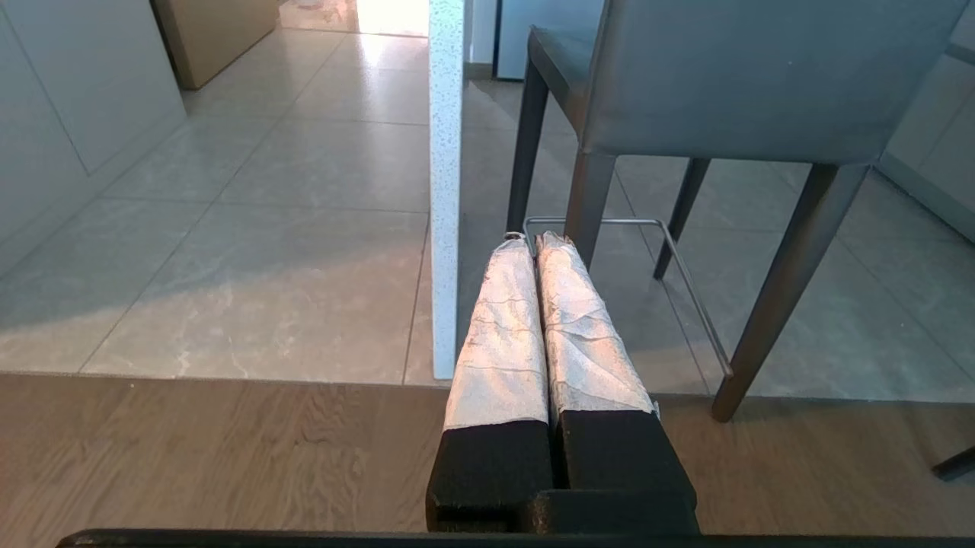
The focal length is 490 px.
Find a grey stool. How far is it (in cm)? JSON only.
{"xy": [729, 78], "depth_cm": 53.1}
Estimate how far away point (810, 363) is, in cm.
109.3
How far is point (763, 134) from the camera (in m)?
0.576
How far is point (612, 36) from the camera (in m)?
0.502
